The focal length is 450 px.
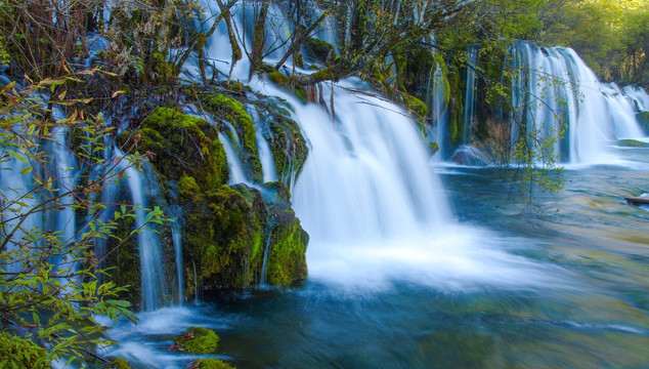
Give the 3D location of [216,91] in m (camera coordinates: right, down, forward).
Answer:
(-1.52, -1.30, 6.28)

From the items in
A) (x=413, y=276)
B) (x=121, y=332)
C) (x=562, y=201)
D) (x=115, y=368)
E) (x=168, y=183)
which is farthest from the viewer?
(x=562, y=201)

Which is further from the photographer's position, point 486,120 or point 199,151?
point 486,120

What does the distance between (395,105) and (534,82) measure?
8.82 metres

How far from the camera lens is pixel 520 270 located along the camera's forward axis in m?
6.16

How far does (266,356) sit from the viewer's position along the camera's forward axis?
3840 millimetres

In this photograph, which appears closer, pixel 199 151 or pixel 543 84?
pixel 199 151

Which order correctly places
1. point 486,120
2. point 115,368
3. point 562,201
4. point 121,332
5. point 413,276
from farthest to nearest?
1. point 486,120
2. point 562,201
3. point 413,276
4. point 121,332
5. point 115,368

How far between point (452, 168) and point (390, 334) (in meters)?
10.5

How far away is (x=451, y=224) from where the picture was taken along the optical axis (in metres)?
8.47

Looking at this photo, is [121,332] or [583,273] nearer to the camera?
[121,332]

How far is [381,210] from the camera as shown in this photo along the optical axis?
24.1 feet

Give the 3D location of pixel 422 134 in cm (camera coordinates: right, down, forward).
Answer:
(222, -113, 1016)

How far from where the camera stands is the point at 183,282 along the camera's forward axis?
15.2 ft

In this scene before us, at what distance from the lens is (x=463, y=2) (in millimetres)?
6535

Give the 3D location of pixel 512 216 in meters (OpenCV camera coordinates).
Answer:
(3.76, 0.64, 8.95)

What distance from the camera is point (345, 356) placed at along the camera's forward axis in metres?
4.00

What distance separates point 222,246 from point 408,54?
35.8 ft

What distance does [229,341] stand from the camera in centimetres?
400

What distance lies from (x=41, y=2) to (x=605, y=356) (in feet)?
20.5

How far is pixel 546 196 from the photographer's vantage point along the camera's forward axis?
10.9 metres

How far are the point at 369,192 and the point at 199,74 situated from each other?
374 cm

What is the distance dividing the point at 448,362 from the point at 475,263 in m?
2.70
